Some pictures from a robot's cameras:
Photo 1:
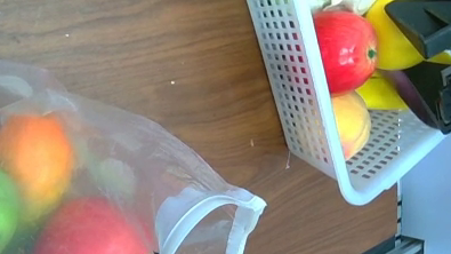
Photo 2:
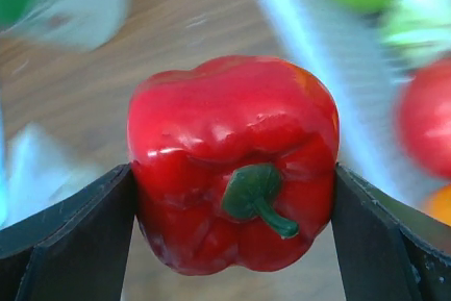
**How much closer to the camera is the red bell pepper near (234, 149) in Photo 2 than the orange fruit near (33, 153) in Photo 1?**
14.1 centimetres

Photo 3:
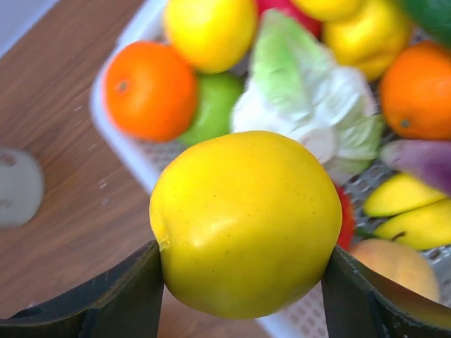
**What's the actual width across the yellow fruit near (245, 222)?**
approx. 6.8 centimetres

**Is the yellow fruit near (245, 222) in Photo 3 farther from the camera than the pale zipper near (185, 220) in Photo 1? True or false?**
false

